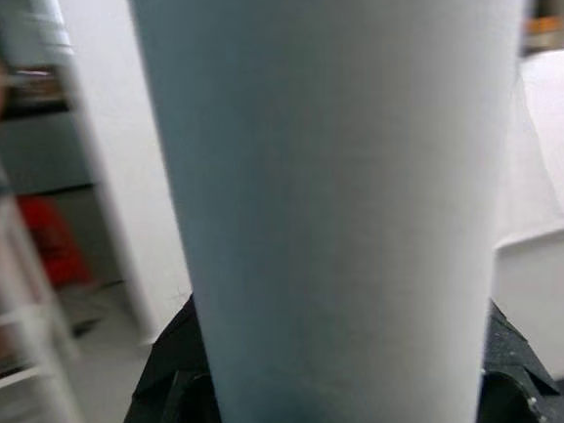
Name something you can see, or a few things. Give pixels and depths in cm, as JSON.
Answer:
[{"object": "leg", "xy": [337, 207], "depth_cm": 4.6}]

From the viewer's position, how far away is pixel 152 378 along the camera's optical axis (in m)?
0.064

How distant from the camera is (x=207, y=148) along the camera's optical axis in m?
0.048

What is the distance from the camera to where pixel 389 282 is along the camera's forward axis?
0.049m

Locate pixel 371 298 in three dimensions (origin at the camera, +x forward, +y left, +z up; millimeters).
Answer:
(50, -11, -11)

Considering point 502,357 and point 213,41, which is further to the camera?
point 502,357

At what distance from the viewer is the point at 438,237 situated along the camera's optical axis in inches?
1.91

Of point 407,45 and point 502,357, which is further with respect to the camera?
point 502,357

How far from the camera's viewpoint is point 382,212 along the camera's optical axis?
0.047 m

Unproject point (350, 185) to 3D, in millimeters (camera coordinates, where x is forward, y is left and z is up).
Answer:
(45, -8, 3)

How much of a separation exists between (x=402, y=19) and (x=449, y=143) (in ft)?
0.047

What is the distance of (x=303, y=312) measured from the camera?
0.051 meters

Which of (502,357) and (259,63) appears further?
(502,357)

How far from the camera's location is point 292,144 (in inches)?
1.75

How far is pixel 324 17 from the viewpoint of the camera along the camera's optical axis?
0.132 ft
